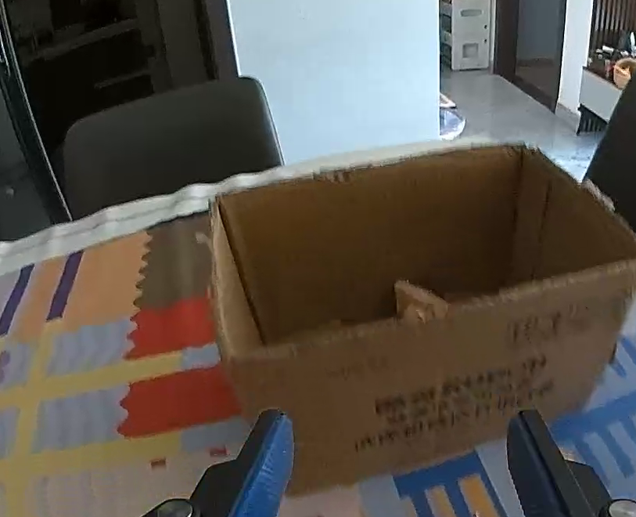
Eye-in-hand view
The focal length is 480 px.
**What is the depth value of the table at 38,393?
(1) 86.2cm
(2) 19.5cm
(3) 41.0cm**
(3) 41.0cm

**What is the depth value of the spot at pixel 229,293?
(1) 11.5cm
(2) 28.1cm
(3) 18.0cm**
(2) 28.1cm

**What is the depth value of the box at 429,315?
(1) 12.8cm
(2) 20.9cm**
(2) 20.9cm

**What is the depth value of the spot at pixel 12,199?
(1) 337.6cm
(2) 72.8cm
(3) 156.8cm
(4) 33.8cm**
(3) 156.8cm

**What is the depth value of the spot at pixel 108,157?
(1) 53.7cm
(2) 75.2cm
(3) 38.3cm
(4) 105.4cm**
(2) 75.2cm

**What is the depth value of the spot at pixel 62,122?
(1) 149.0cm
(2) 311.4cm
(3) 215.4cm**
(2) 311.4cm

**From the table at 38,393, how far is the box at 429,315?
(1) 40.3cm
(2) 64.4cm
(3) 15.8cm
(4) 25.2cm**
(1) 40.3cm

